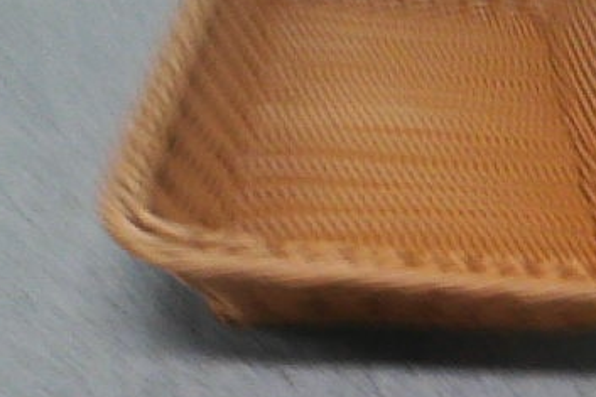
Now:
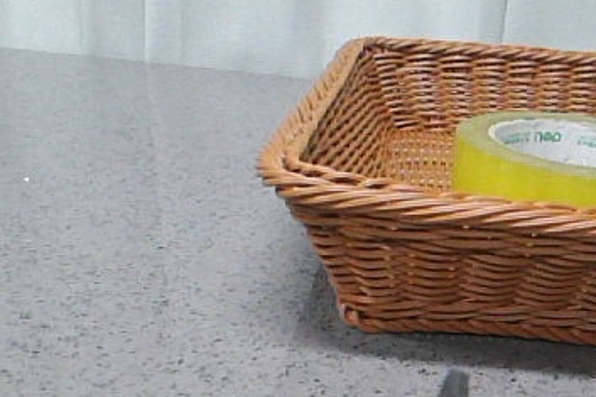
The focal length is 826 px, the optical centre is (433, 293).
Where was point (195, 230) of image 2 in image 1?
[55, 179]
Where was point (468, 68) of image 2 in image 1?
out of view
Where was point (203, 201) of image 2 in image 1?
[64, 129]
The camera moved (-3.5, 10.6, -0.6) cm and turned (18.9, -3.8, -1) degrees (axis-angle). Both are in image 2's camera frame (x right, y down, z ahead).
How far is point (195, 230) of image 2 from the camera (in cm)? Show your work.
In image 1: (55, 179)
Lens distortion: small
Without the rotation = (55, 179) rotated by (-18.9, 3.8, 1) degrees = (117, 448)
Disparity in y = 448 - 230 = 218 px
Pixels from centre = 448 - 293 = 155 px
Depth = (focal length × move down - pixels from centre × move ahead) / disparity = (826 × 10.6 - 155 × (-0.6)) / 218 = (8755.6 - (-93)) / 218 = 8848.6 / 218 = 40.6 cm
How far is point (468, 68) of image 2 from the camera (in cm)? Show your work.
In image 1: out of view, so can't triangulate
Depth ≈ 57.1 cm
